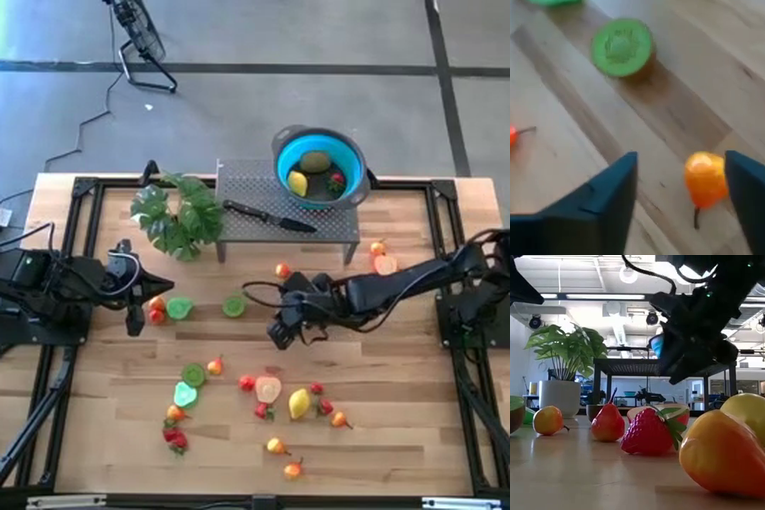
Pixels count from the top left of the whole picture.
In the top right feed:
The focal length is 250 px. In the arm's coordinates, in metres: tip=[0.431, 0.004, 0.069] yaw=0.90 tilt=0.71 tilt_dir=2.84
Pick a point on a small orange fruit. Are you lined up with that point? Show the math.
Small orange fruit: pixel (705, 179)
Where the gripper would land if it went straight down: (703, 169)
Offset right in the picture ≈ 0.001 m
Offset up in the picture ≈ -0.007 m
Picture right, in the arm's axes = (cos(yaw), sin(yaw)) = (cos(0.90), sin(0.90)) = (0.622, 0.783)
Picture up, in the arm's axes = (-sin(yaw), cos(yaw)) = (-0.783, 0.622)
Move = offset right × picture right + offset up × picture up = 0.001 × (0.622, 0.783) + (-0.007) × (-0.783, 0.622) = (0.006, -0.004) m
New position = tip + move = (0.431, 0.004) + (0.006, -0.004) = (0.437, 0.000) m
Length of the move = √(0.006² + (-0.004)²) = 0.007 m
Lined up (within 0.02 m)? 0.007 < 0.02, so yes
